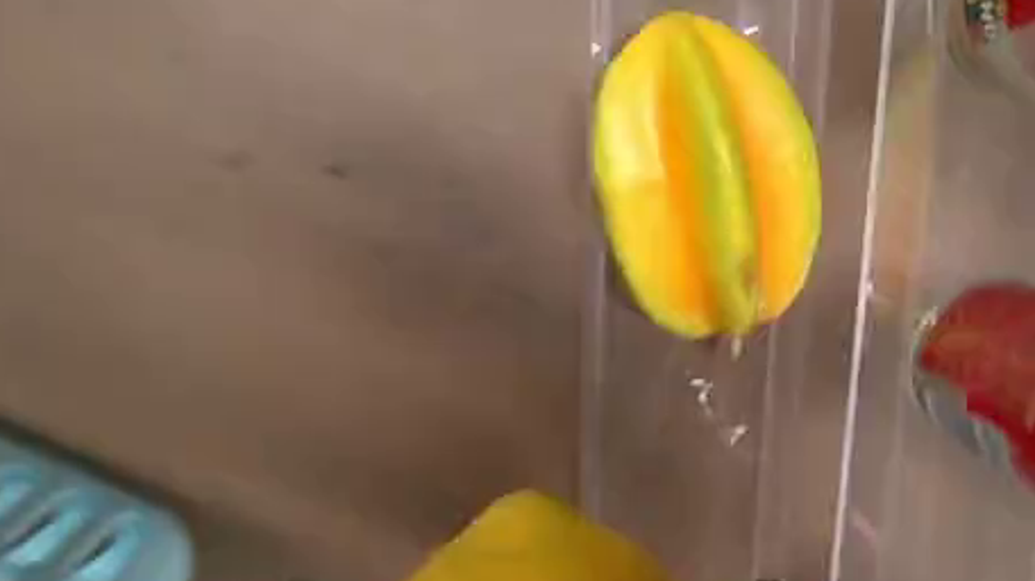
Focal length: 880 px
How wide is the ribbed yellow fruit from the gripper's point of view?
A) 0.071 meters
B) 0.045 meters
Answer:
A) 0.071 meters
What's the physical length of the ribbed yellow fruit?
A) 0.179 meters
B) 0.100 meters
C) 0.319 meters
Answer:
B) 0.100 meters
